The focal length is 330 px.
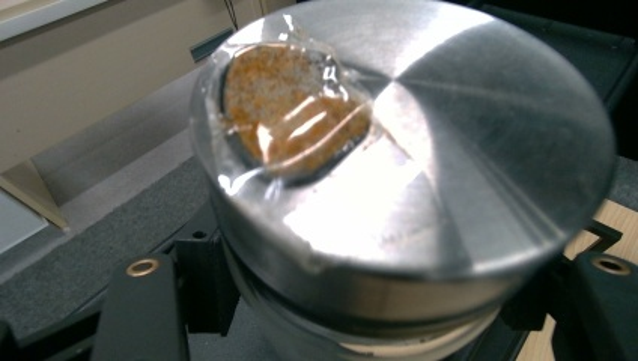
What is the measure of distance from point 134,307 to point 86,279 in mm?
1404

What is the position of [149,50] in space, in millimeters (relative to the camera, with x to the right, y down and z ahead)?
(-623, -480, 1192)

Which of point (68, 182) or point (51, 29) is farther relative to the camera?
point (68, 182)

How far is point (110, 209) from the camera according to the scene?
1379 mm

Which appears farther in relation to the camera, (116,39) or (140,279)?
(116,39)

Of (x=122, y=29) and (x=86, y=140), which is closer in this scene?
(x=122, y=29)

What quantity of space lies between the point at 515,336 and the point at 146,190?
1416 mm

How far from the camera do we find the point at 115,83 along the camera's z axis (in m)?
1.175

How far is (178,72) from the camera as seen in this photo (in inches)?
51.59

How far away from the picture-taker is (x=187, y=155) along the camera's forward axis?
1.544 m

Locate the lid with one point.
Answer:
[452, 128]

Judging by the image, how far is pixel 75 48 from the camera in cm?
103.9

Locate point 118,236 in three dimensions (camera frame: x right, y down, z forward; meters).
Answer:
(-0.782, 0.218, 1.262)

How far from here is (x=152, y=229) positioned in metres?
1.273

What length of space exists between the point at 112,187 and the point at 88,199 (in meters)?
0.106

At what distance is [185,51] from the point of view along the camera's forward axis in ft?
4.200

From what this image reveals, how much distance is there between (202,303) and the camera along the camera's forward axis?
7.7 cm

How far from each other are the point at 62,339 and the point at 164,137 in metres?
1.732
